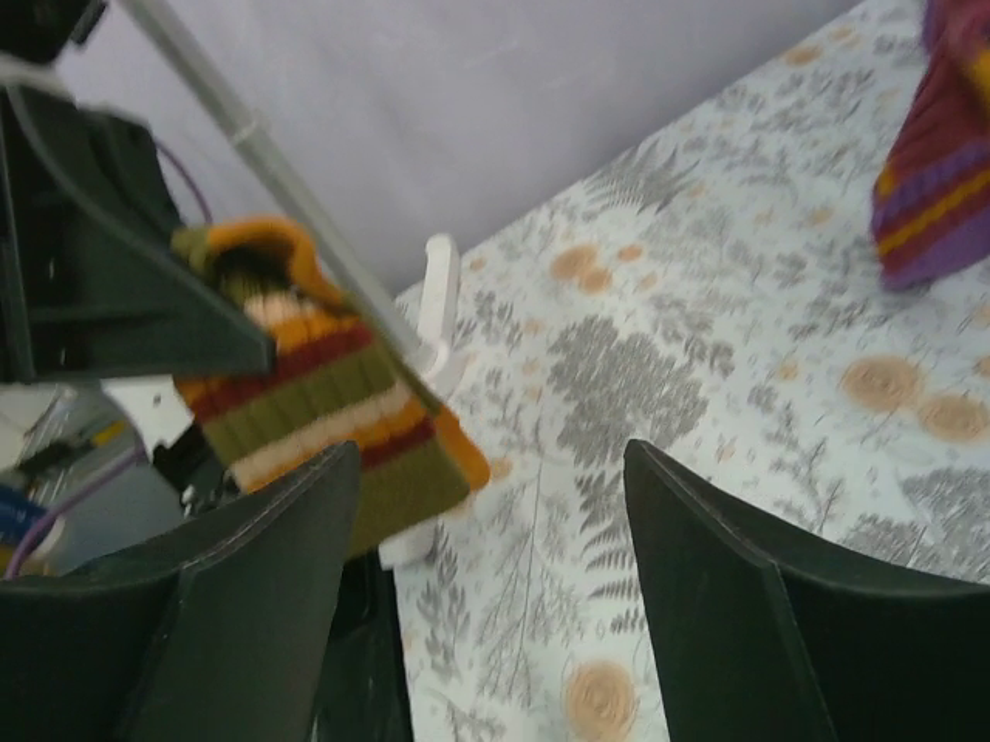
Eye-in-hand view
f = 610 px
With a barrier placed midway between the purple sock located at (x=941, y=186) and the held striped sock located at (x=334, y=410), which side of it in the image, right or left, would the arm reach to grab the held striped sock located at (x=334, y=410)? Left.
Would moving the held striped sock located at (x=334, y=410) a bit to the left, as the camera sees it, bring it sideways closer to the purple sock located at (x=941, y=186)? No.
